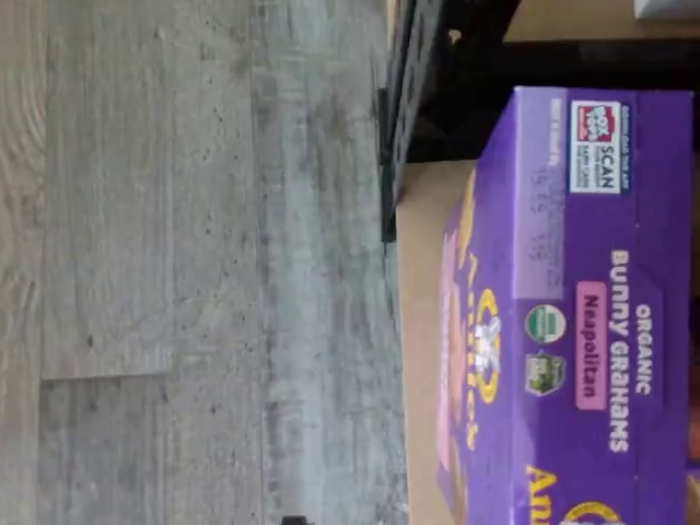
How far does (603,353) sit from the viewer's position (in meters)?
0.165

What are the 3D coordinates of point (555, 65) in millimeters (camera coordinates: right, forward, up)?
(95, 323, 102)

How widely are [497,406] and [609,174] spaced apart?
0.227ft

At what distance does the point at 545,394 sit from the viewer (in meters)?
0.164

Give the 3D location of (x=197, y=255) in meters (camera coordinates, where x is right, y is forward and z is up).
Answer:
(-0.109, 0.445, 0.013)

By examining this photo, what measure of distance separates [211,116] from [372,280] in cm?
16.0

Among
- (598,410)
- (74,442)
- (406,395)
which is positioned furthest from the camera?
(74,442)

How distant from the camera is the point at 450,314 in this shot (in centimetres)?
28.5

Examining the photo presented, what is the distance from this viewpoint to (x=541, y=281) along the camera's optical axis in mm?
169

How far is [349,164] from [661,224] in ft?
1.007

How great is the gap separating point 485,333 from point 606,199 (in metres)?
0.055

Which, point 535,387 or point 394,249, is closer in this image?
point 535,387

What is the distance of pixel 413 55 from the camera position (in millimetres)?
245

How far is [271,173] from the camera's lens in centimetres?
45.6

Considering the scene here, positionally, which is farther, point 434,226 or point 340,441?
point 340,441

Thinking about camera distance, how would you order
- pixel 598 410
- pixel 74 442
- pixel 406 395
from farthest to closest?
pixel 74 442 → pixel 406 395 → pixel 598 410

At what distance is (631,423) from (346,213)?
0.310 metres

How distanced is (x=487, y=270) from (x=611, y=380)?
5.2 cm

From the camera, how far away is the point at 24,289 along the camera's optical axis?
0.440 metres

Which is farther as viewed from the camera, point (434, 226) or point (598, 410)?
point (434, 226)

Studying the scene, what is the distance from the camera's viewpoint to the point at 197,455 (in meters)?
0.424

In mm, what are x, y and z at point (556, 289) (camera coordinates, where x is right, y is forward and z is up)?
(50, 168, -4)

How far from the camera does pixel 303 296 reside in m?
0.443
